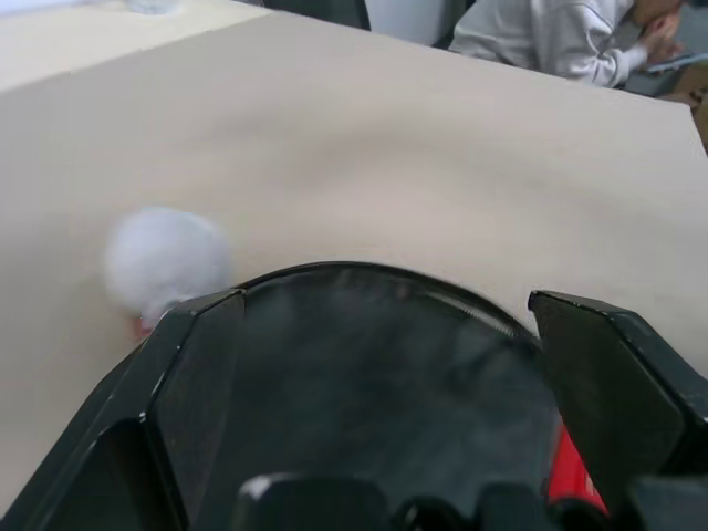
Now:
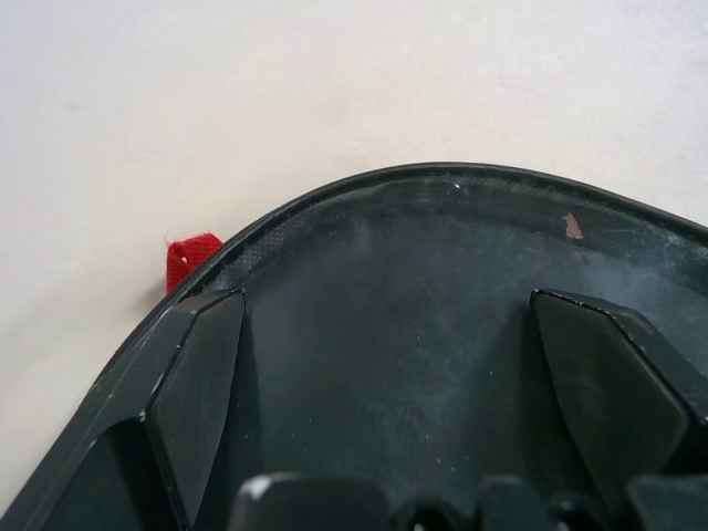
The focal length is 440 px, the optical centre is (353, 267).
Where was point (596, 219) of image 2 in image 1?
[404, 292]
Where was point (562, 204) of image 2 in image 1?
[386, 285]
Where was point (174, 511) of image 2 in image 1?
on the gripper
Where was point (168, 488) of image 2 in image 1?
on the gripper
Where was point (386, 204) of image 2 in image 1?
[290, 287]
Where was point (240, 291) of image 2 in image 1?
on the gripper
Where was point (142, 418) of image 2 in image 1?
on the gripper
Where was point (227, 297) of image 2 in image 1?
on the gripper
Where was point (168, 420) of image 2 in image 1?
on the gripper
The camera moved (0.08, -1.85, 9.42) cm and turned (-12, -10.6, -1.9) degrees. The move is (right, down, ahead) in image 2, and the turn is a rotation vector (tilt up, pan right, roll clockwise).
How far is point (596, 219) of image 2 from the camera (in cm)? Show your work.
Same point in image 1: (404, 292)
Lens distortion: small
With the camera's turn undone = (404, 292) rotated by (12, 10.6, 1.9) degrees = (491, 201)
Parallax in x = 491 - 596 = -105 px
Pixels from centre = 491 - 353 = 138 px
Depth = (focal length * move right - pixels from centre * move ahead) / parallax = (440 * 0.08 - 138 * 9.42) / (-105) = (35.2 - 1299.96) / (-105) = -1264.76 / (-105) = 12.0 cm
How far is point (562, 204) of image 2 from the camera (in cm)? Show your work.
Same point in image 1: (386, 285)
Lens distortion: small
With the camera's turn undone = (386, 285) rotated by (12, 10.6, 1.9) degrees = (472, 194)
Parallax in x = 472 - 562 = -90 px
Pixels from centre = 472 - 353 = 119 px
Depth = (focal length * move right - pixels from centre * move ahead) / parallax = (440 * 0.08 - 119 * 9.42) / (-90) = (35.2 - 1120.98) / (-90) = -1085.78 / (-90) = 12.1 cm
